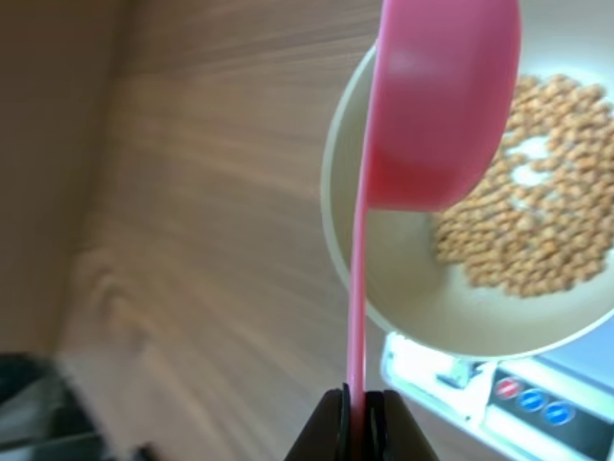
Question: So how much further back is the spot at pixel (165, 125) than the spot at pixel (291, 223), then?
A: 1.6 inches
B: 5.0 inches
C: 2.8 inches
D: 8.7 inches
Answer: D

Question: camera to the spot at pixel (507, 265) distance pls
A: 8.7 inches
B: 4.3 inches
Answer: A

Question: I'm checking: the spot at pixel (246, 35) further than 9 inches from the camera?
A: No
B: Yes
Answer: B

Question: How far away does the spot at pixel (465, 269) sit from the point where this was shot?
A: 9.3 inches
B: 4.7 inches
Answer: A

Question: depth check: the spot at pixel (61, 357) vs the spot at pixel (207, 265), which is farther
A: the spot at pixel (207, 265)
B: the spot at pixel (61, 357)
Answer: B

